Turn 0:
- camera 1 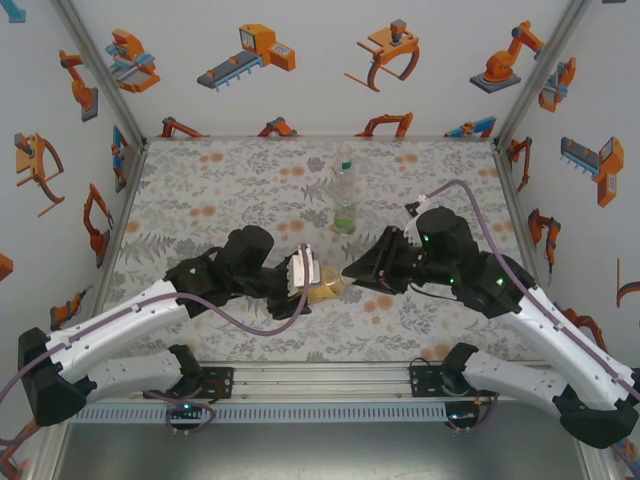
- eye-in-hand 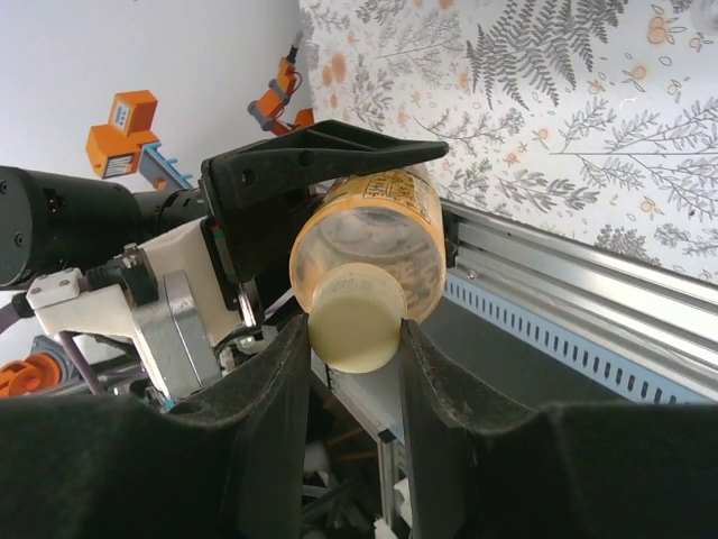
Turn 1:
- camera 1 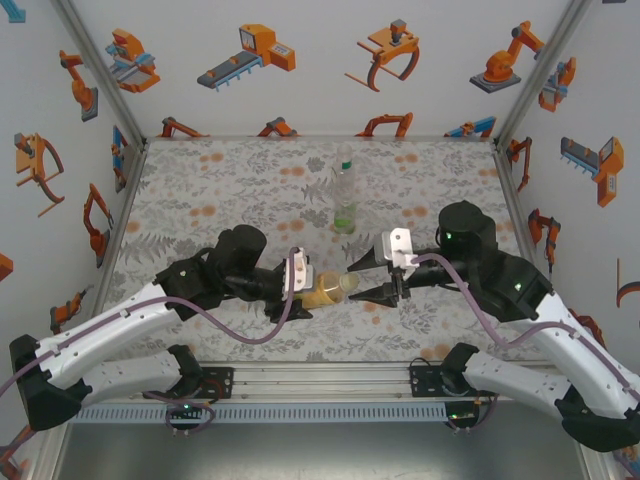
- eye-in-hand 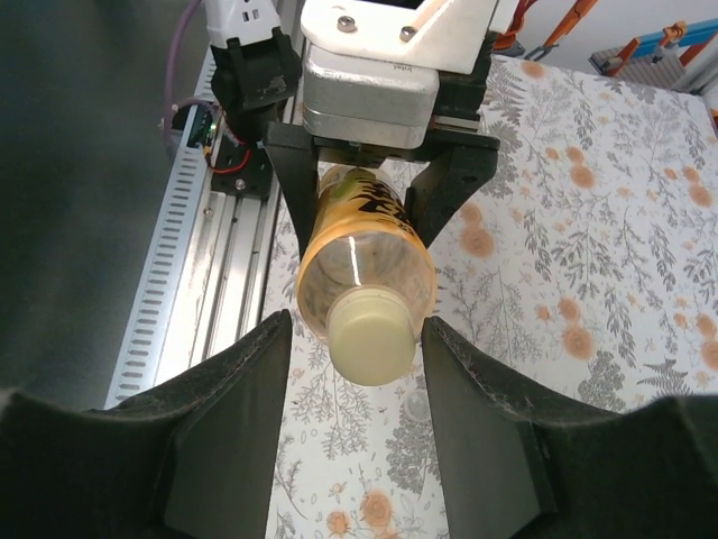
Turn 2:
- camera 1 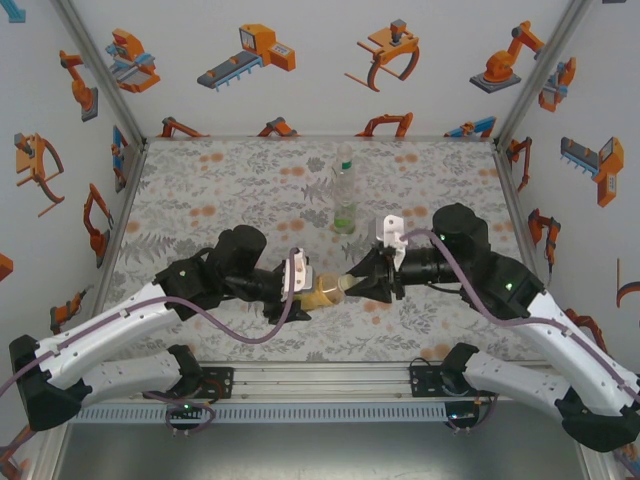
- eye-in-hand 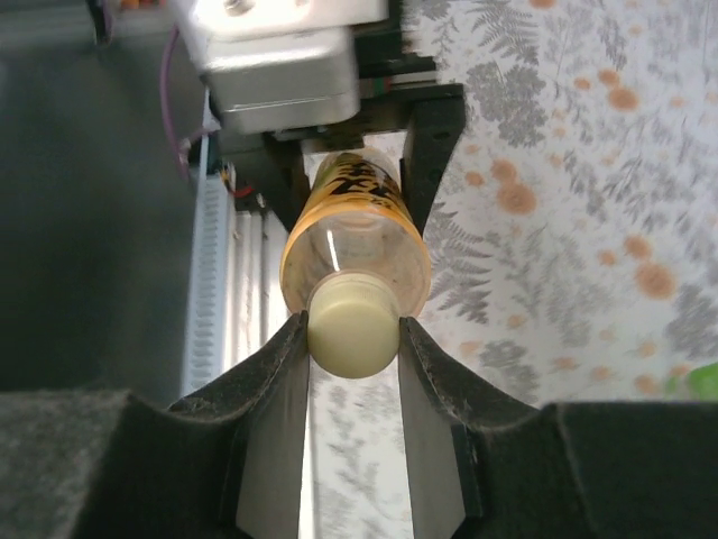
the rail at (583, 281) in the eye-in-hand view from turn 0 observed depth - 15.8 in
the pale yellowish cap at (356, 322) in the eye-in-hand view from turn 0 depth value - 5.7 in
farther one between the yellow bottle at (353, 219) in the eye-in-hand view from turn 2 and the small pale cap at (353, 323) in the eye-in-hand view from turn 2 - The yellow bottle
